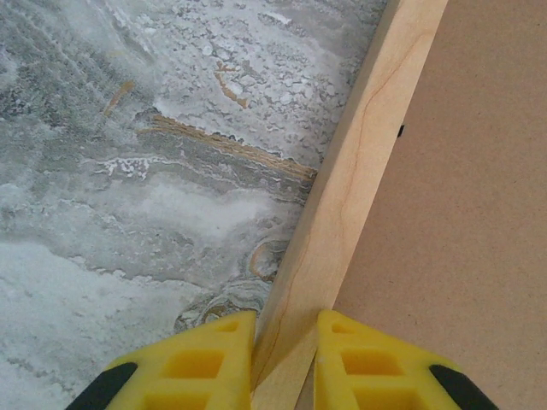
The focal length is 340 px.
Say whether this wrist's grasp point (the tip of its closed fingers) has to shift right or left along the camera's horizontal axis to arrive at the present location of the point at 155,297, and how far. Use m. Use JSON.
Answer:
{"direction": "left", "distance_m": 0.037}

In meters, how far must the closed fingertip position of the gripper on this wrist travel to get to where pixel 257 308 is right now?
0.01

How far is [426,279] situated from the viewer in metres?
0.11

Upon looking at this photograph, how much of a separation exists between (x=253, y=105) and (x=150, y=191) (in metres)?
0.04

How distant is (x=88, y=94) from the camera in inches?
3.80

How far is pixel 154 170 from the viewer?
0.10 meters

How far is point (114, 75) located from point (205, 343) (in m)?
0.08

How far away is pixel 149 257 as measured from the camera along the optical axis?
0.10 metres

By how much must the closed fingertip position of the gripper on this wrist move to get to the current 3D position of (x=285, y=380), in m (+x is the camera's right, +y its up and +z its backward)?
(0.001, -0.015, -0.002)

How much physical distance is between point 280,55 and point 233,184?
4.5 cm

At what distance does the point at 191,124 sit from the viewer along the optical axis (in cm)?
10.2

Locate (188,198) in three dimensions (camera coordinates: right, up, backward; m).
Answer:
(-0.027, 0.002, -0.101)

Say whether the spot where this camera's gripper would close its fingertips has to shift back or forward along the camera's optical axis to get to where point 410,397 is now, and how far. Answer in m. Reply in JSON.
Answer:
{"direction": "back", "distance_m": 0.036}

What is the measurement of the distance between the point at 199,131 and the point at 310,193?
0.128 feet

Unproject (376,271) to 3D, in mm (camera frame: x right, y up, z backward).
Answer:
(32, -21, -109)

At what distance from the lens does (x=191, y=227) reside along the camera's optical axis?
10.1 cm

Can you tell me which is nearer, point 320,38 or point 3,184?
point 3,184

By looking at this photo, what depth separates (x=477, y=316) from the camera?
0.383 ft

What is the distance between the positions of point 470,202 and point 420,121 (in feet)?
0.11

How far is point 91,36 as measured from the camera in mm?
98

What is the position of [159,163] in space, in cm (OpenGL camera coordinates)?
(-3.5, 1.3, -10.0)

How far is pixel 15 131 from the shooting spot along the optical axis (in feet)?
0.30
